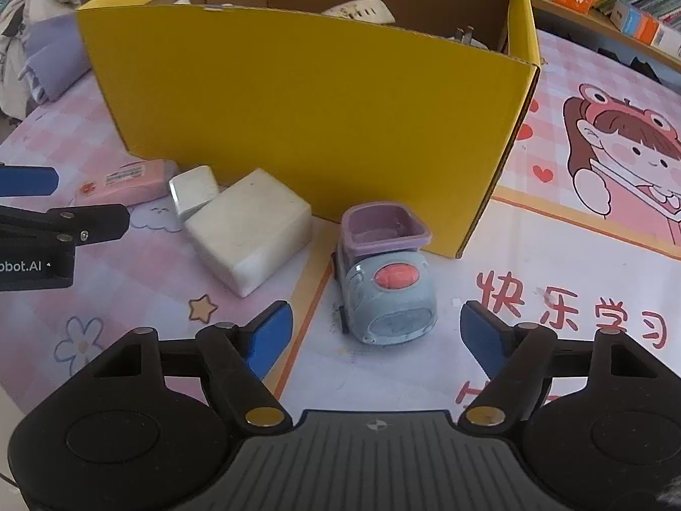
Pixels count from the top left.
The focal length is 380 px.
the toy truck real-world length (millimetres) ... 64
